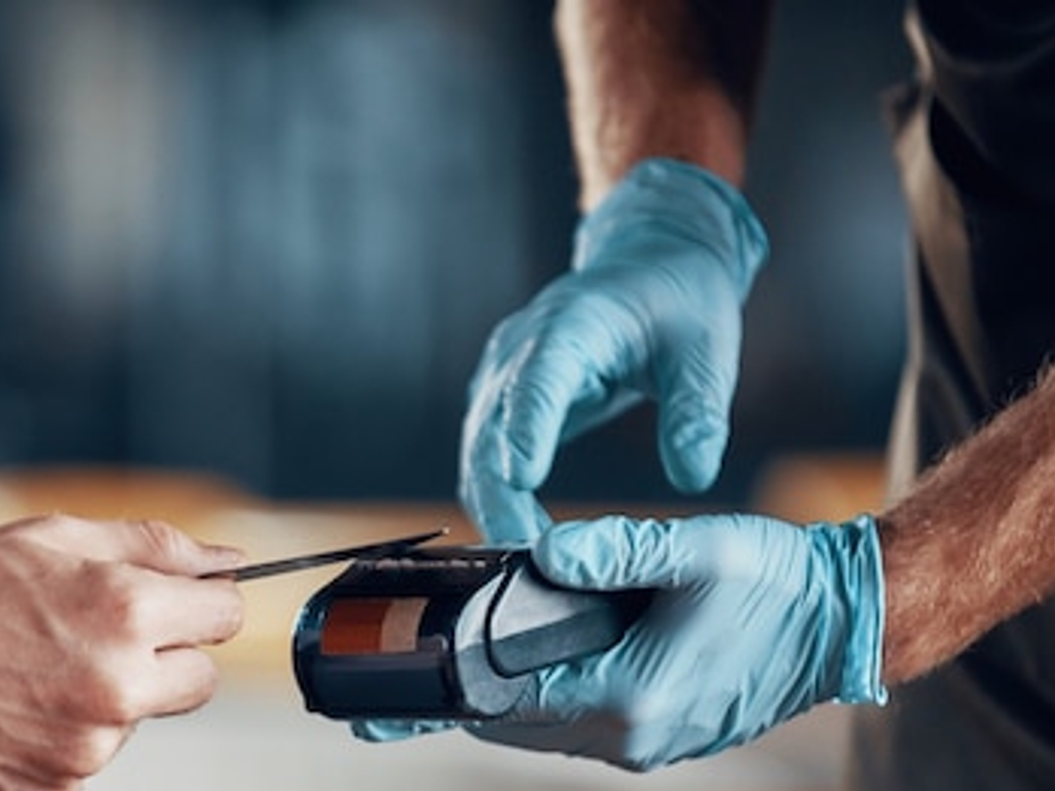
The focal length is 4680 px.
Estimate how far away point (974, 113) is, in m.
1.87
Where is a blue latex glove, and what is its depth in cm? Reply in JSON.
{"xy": [707, 634], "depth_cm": 159.3}
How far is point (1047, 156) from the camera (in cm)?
183.8
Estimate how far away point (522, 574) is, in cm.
150.4
